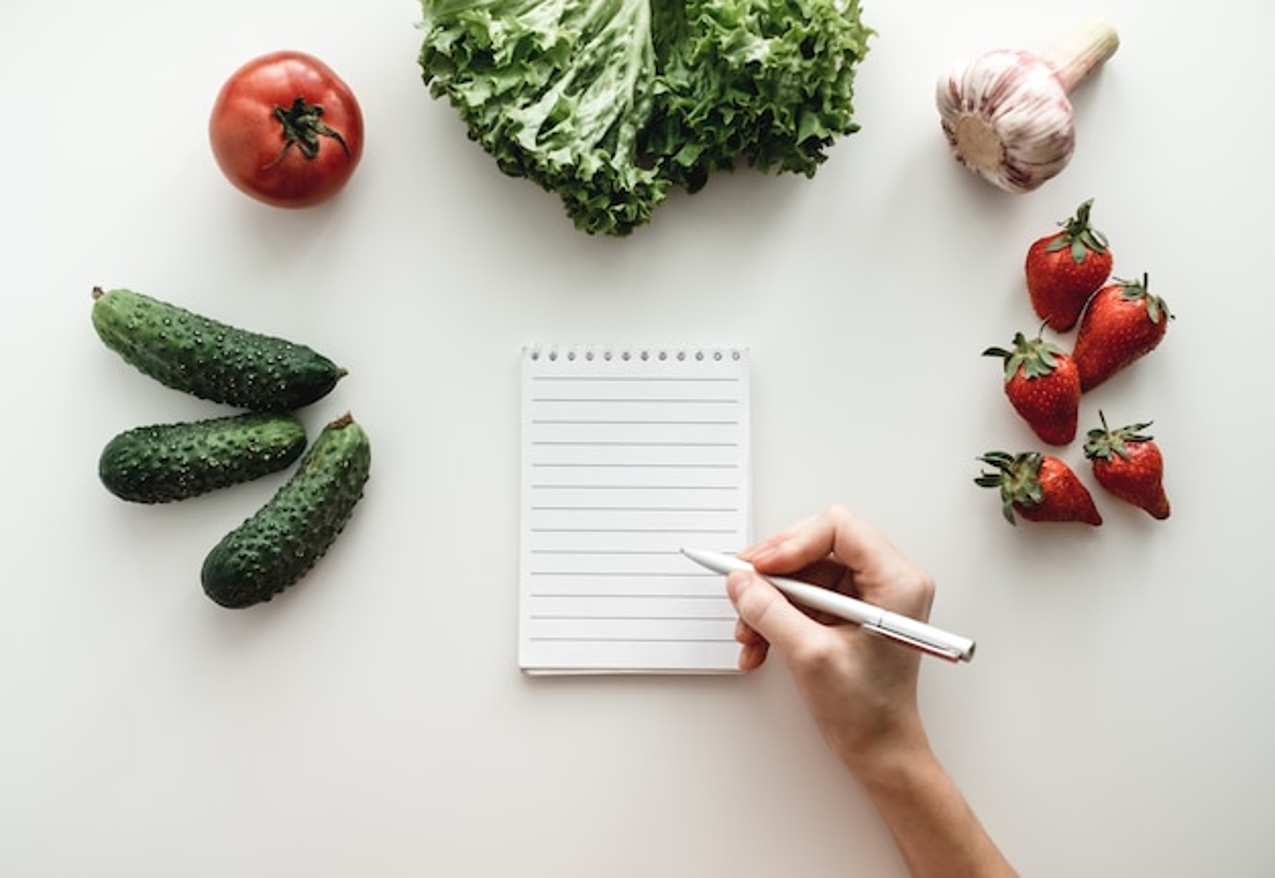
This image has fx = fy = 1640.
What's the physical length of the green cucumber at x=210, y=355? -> 0.11m.
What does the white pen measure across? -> 0.01m.
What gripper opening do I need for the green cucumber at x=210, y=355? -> 0.04m.
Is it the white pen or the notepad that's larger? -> The notepad.
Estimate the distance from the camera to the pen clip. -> 0.69m.
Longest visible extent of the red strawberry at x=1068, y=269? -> 0.06m.
